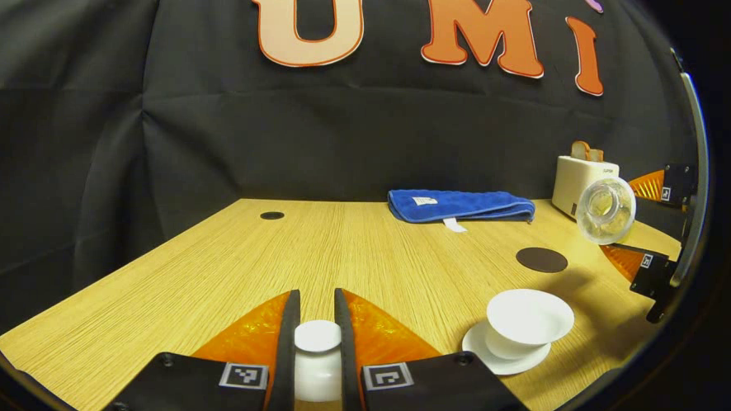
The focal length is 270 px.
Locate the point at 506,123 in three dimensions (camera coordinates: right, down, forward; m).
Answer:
(0.387, -0.230, 0.602)

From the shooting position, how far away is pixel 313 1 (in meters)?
0.48

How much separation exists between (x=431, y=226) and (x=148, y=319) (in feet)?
1.80

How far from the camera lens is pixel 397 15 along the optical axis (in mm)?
506

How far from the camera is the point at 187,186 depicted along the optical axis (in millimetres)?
610

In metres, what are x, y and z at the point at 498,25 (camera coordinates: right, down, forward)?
(0.399, -0.516, 0.482)

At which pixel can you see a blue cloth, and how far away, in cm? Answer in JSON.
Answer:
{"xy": [462, 205], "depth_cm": 62.1}

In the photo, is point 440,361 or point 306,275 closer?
point 440,361

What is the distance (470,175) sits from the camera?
68.2 cm

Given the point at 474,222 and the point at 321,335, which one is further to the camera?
the point at 474,222

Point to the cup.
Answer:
[528,318]

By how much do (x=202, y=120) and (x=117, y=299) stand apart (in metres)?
0.56

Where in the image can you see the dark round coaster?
[543,259]

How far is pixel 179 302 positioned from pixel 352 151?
0.55m

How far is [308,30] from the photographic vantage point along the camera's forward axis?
51.8cm

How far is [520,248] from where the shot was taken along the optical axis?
43.5 centimetres

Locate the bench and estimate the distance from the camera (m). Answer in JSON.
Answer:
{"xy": [247, 268], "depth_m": 0.345}

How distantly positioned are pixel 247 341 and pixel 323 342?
0.106 ft

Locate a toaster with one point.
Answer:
(582, 181)

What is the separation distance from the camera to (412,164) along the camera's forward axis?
0.68m

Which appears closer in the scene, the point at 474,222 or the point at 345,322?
the point at 345,322

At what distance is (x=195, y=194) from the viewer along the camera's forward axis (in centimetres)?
62.9
